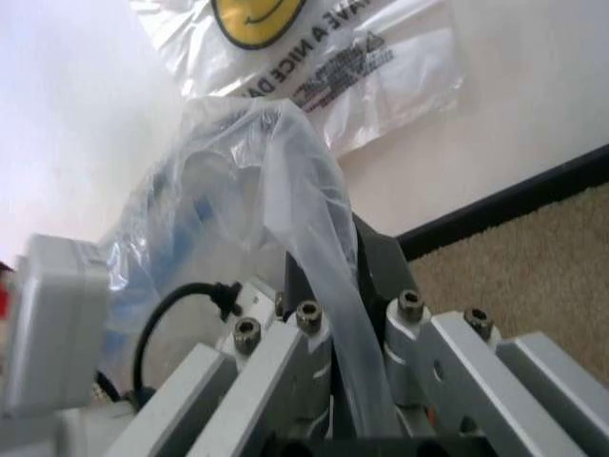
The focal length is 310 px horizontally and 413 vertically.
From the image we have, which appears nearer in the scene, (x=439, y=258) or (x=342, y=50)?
(x=342, y=50)

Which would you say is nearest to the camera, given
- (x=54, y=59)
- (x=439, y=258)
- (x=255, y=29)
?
(x=255, y=29)

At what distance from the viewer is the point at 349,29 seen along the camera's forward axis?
0.35 metres

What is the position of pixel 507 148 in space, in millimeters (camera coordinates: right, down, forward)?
(285, -85, 424)

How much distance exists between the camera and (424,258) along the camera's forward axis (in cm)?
54.0

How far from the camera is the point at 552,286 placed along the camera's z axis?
41.8cm

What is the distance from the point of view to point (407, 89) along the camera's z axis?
35.5 centimetres

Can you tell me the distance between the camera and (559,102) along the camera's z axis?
382 mm

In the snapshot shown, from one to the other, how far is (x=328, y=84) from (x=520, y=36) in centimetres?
21.9

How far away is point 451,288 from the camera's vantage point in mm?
492

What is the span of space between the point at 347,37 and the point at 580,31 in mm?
256

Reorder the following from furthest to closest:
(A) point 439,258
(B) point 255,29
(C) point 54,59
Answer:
(A) point 439,258 → (C) point 54,59 → (B) point 255,29

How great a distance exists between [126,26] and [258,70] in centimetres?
17.6

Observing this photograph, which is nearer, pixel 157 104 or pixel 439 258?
pixel 157 104

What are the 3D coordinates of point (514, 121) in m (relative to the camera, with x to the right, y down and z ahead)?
(0.278, -0.107, 0.401)

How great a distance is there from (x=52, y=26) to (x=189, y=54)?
0.19m

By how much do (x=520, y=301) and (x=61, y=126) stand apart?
71.1 cm

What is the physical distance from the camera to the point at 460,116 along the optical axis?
405mm

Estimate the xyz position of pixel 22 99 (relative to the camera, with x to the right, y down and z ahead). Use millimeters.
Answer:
(-416, -146, 455)

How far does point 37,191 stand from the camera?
560 mm

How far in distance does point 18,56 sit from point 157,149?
0.632 ft

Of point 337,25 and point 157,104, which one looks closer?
point 337,25

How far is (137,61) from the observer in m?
0.41
